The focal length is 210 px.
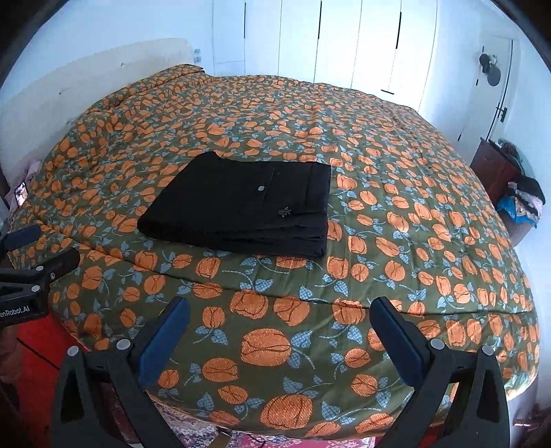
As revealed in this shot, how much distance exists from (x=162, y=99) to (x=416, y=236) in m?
1.349

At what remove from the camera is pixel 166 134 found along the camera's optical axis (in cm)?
66.2

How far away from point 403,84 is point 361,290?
2536 mm

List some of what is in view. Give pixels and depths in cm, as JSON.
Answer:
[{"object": "pants", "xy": [240, 206], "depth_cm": 34.6}]

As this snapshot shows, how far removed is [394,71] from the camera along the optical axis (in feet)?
4.963

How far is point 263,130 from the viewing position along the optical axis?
0.648 m

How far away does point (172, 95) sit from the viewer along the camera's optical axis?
960mm

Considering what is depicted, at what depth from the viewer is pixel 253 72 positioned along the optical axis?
5.962 ft

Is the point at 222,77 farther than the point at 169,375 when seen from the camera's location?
Yes

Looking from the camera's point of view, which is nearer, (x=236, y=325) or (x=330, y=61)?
(x=236, y=325)

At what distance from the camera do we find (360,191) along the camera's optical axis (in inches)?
17.49

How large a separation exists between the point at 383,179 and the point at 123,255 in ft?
1.981

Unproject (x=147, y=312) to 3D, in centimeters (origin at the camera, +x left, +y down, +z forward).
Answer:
(19.1, 10.9, 25.1)

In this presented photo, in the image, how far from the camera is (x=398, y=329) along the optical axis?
0.245 feet

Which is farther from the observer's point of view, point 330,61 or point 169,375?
point 330,61

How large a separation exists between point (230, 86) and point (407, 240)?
1414 millimetres

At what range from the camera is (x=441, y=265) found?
322 millimetres

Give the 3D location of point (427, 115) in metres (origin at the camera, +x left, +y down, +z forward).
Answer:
(-1.791, -1.458, 1.781)
